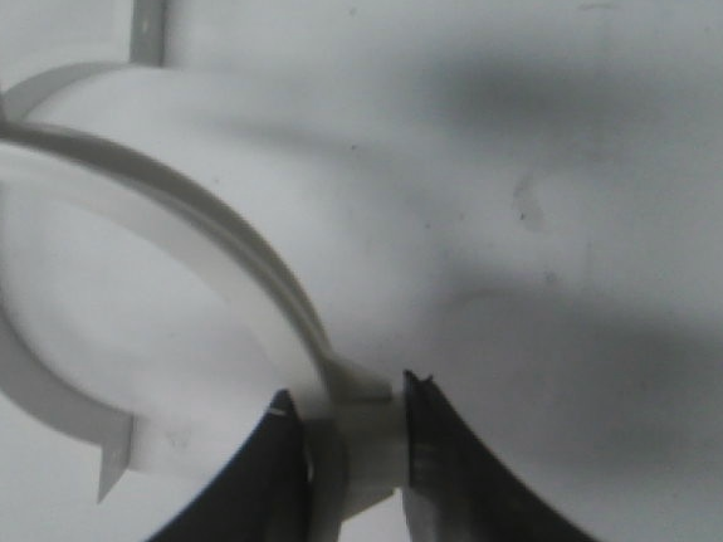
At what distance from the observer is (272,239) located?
186 mm

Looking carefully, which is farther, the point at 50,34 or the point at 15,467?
the point at 15,467

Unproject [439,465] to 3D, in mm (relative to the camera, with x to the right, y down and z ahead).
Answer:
(11, 27, 86)

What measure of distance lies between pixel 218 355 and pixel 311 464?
100mm

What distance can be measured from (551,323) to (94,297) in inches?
5.56

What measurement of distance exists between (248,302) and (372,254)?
9.2 cm

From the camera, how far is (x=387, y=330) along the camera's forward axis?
189mm

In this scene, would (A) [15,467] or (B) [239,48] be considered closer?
(B) [239,48]

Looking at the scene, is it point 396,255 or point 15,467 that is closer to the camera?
point 396,255

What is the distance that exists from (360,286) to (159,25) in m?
0.09

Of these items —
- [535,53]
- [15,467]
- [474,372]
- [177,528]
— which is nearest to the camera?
[177,528]

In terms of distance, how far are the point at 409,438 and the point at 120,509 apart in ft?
0.50

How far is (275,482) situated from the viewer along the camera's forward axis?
82mm

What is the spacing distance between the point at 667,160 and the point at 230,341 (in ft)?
0.45

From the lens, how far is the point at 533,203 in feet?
0.58

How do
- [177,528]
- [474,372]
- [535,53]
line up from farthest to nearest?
[474,372], [535,53], [177,528]

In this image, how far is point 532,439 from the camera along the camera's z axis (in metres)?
0.19

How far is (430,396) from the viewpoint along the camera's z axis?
10.7 cm

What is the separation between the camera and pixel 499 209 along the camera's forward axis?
0.588 feet

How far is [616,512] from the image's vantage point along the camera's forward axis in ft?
0.65

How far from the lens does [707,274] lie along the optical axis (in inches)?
7.04

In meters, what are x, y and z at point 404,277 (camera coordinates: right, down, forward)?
(0.013, 0.002, 0.185)

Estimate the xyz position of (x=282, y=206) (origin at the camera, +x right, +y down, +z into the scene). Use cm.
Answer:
(-2.4, -1.9, 18.3)
